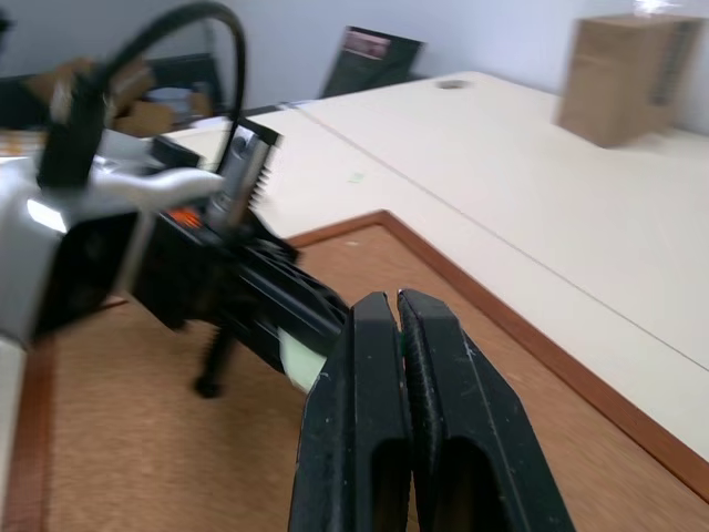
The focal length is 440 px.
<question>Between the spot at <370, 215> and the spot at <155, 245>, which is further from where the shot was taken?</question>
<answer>the spot at <370, 215></answer>
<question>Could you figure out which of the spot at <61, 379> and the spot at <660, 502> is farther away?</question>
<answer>the spot at <61, 379></answer>
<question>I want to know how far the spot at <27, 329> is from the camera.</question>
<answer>12.3 cm</answer>
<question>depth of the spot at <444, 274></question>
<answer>32.0 cm</answer>
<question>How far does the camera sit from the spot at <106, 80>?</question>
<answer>12.1 cm</answer>
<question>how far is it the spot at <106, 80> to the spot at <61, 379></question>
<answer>20.5 cm</answer>
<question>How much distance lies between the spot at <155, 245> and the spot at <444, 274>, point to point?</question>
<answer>21.6 cm</answer>
